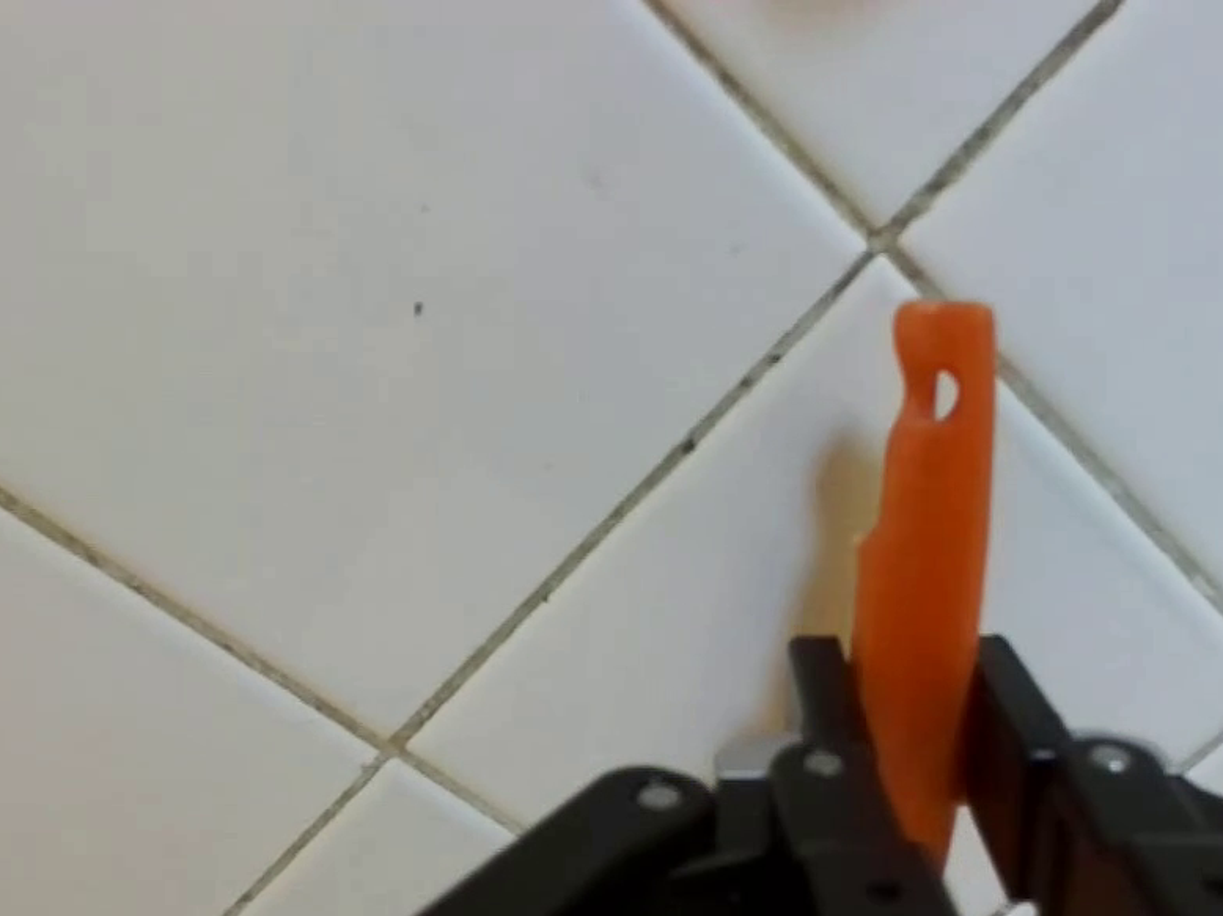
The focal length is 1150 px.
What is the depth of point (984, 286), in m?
0.166
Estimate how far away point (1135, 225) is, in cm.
16.4
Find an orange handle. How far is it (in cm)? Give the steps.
Pixel: (923, 544)
Opposite edges: (858, 577), (981, 588)
Span in the image = √((981 - 858)² + (588 - 577)²) = 123 px
Actual span ≈ 1.7 cm
Depth = focal length · actual span / span in the image = 1150 · 1.7 / 123 = 15.9 cm
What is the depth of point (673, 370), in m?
0.167
